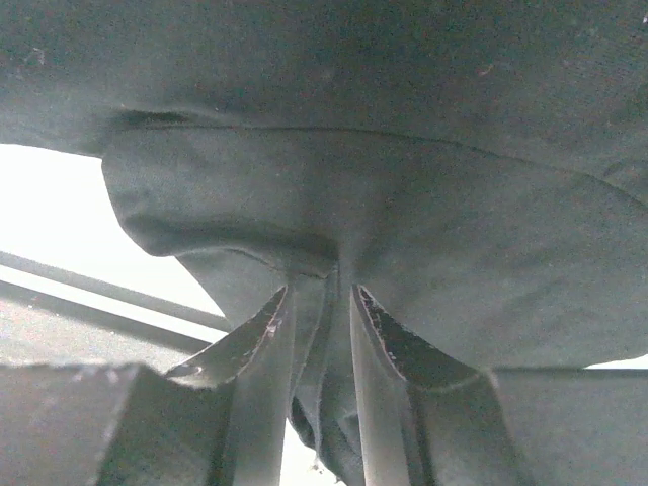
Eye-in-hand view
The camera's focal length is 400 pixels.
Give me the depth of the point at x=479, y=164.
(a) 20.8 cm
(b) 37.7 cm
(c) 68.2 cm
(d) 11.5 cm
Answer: d
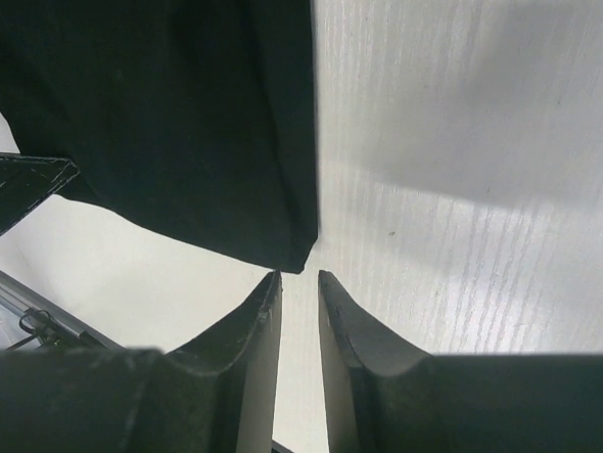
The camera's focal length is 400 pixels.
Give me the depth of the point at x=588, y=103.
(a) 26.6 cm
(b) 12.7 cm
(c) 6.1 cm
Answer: b
